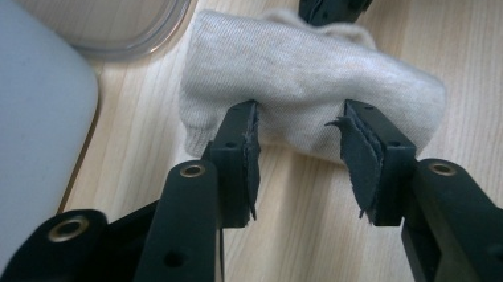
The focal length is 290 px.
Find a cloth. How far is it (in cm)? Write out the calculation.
Pixel: (277, 61)
Opposite edges: (182, 80), (445, 92)
Span in the image = √((445 - 182)² + (92 - 80)²) = 263 px
Physical span ≈ 8.8 cm
Depth = focal length · physical span / span in the image = 290 · 8.8 / 263 = 9.7 cm
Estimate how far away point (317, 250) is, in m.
0.12
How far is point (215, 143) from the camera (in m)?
0.08
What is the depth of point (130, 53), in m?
0.15
